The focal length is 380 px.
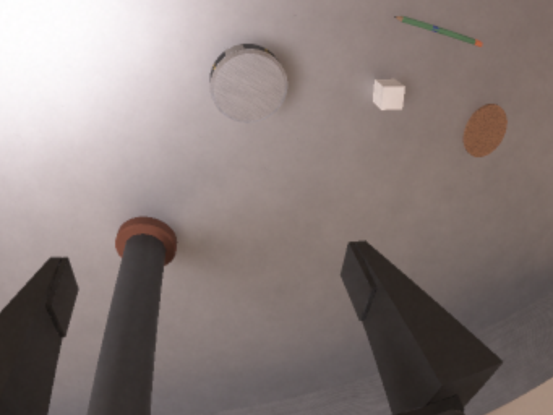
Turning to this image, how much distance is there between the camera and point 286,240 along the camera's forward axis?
579 mm

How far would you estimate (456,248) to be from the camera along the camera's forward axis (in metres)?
0.668

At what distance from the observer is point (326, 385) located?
0.902m

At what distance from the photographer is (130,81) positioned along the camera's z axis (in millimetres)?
399

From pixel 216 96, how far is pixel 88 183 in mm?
223

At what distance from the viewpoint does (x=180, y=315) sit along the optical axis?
655 mm

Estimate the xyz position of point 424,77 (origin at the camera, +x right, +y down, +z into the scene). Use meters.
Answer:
(0.197, -0.159, 0.456)

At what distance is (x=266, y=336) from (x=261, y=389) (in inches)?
9.49

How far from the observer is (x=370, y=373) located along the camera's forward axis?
35.60 inches

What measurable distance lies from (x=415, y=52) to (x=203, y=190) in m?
0.329

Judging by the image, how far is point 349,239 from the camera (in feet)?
1.965

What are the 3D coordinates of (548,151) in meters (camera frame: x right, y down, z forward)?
(0.501, -0.074, 0.579)

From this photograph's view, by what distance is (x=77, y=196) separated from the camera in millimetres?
480

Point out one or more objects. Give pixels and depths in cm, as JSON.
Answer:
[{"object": "cube", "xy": [388, 94], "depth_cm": 43.2}, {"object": "coaster", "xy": [485, 130], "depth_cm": 51.9}, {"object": "pencil", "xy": [438, 29], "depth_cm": 41.4}, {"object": "can", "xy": [247, 83], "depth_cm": 39.0}]
